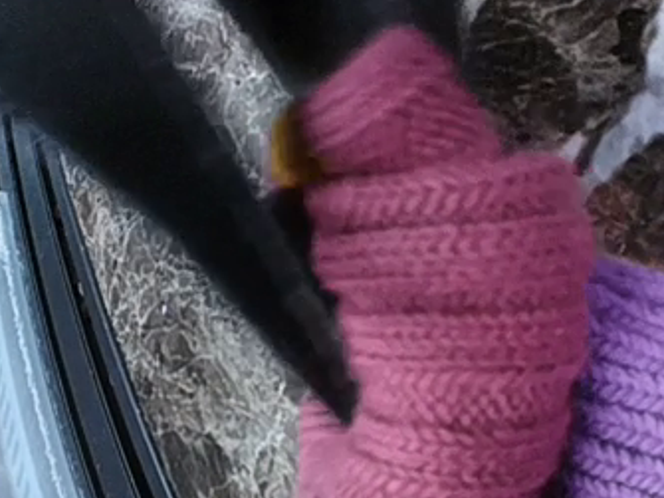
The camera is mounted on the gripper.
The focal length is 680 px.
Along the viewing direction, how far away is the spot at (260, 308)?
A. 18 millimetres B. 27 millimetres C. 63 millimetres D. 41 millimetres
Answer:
C
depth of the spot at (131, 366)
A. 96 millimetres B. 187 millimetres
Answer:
B
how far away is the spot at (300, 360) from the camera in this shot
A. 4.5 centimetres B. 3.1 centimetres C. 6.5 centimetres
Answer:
C
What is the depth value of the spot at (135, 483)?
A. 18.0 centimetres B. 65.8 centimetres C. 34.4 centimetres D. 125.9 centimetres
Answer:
A
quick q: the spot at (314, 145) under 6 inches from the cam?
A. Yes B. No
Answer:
A
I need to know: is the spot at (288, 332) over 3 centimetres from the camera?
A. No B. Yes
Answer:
B
